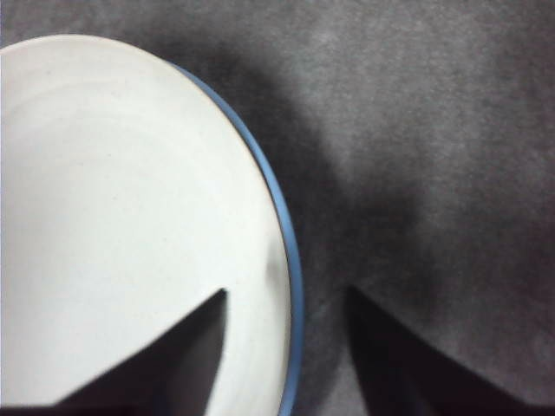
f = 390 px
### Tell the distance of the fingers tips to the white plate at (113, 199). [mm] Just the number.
97

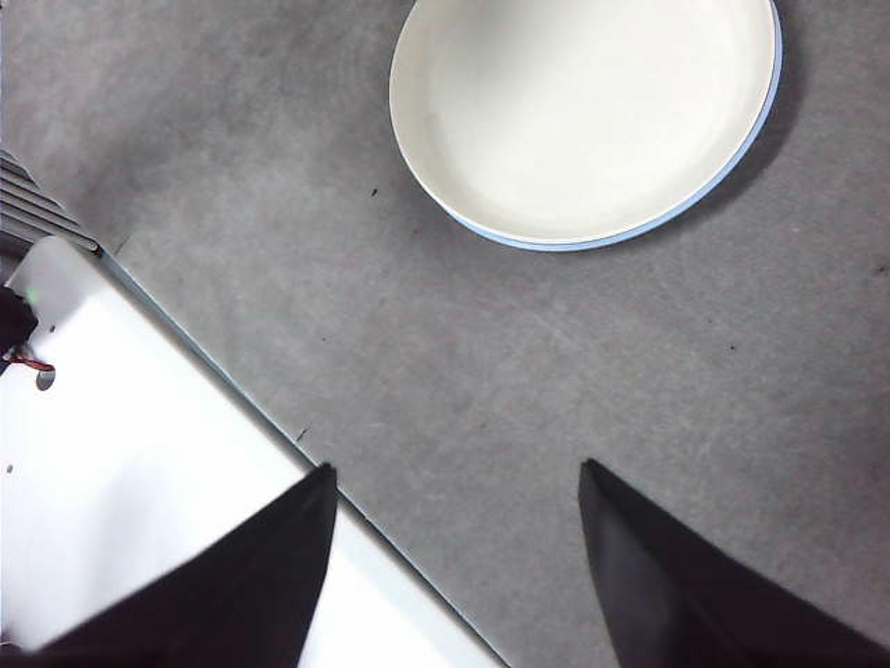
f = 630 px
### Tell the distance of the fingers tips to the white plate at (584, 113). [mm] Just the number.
287

